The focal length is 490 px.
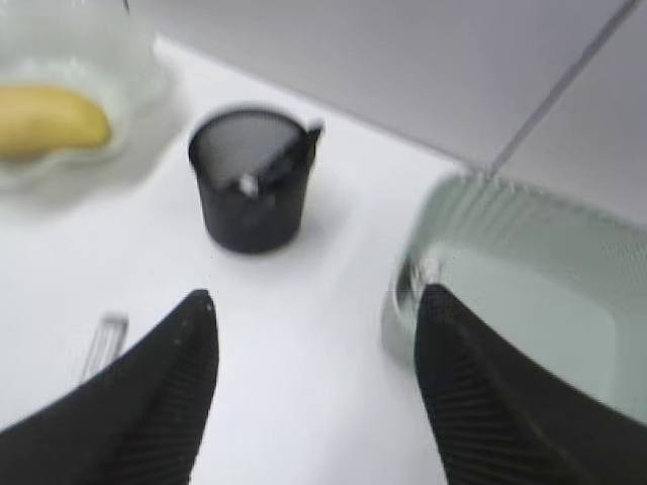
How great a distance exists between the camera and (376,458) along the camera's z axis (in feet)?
1.07

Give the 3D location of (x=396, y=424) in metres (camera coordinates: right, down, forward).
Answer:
(0.048, 0.136, 0.337)

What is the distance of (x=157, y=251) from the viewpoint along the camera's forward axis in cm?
37.5

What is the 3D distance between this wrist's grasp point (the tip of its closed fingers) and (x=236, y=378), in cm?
23.8

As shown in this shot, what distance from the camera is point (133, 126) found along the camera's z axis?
429mm

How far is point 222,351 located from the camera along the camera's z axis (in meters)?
0.35

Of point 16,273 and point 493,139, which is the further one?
point 493,139

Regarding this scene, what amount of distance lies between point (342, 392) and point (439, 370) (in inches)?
10.01

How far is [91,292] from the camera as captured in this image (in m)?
0.35

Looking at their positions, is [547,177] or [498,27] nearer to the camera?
[498,27]

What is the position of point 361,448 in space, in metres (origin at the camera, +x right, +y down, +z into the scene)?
(0.023, 0.147, 0.328)

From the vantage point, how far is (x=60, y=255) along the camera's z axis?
36.4cm

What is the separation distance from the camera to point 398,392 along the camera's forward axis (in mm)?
347

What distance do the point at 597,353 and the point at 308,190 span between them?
257 mm

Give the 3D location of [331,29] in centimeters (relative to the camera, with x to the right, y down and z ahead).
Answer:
(0.4, -15.2, 39.0)

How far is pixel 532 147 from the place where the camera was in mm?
424

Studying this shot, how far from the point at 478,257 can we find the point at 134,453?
1.217 feet

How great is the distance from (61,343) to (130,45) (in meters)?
0.25

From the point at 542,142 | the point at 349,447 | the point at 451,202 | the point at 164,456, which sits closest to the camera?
the point at 164,456

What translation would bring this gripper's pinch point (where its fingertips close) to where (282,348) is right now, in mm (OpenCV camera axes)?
(-29, 62, 230)

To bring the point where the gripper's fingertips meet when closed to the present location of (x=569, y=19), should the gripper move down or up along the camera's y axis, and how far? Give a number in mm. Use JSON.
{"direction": "up", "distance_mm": 157}

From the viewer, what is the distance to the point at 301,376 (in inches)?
13.55

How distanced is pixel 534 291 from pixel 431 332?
325mm

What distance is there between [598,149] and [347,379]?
27.0 centimetres

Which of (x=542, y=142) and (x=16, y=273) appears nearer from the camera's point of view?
(x=16, y=273)

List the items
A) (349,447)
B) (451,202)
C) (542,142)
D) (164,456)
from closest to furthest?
(164,456) → (349,447) → (451,202) → (542,142)

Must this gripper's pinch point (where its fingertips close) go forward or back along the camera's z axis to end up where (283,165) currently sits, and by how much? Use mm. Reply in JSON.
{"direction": "forward", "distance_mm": 203}
